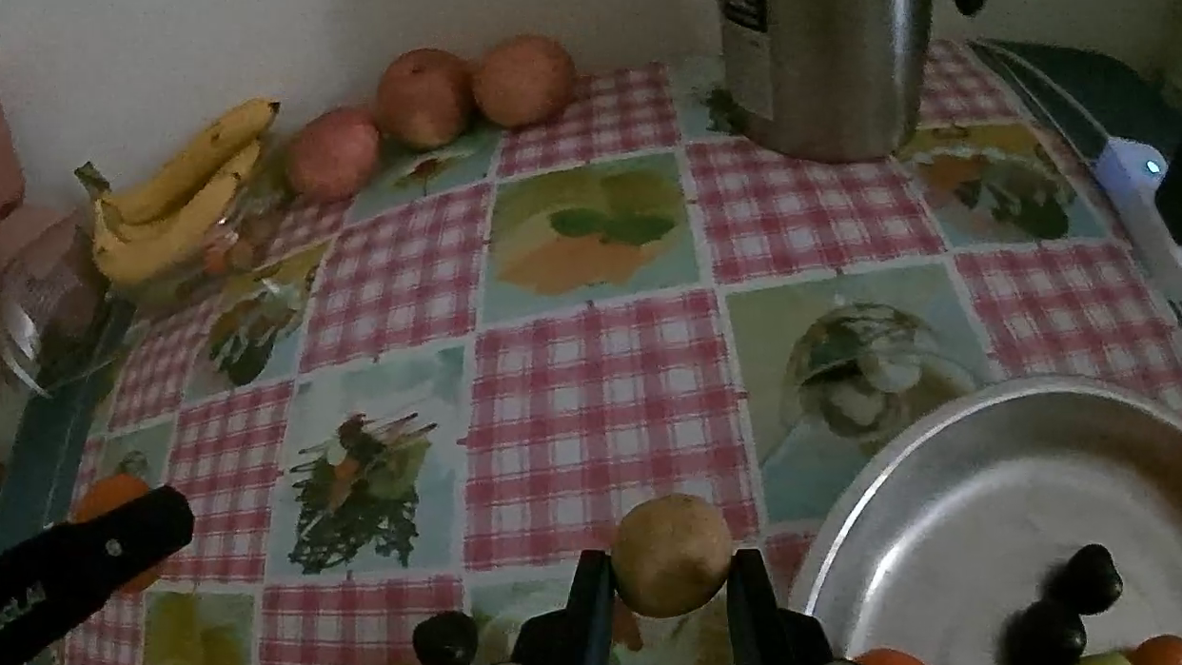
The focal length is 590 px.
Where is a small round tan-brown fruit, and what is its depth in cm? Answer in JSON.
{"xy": [674, 547], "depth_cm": 11.1}
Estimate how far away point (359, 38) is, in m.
0.34
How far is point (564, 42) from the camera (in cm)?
38.4
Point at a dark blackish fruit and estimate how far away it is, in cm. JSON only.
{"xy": [446, 637], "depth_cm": 20.3}
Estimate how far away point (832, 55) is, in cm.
26.1
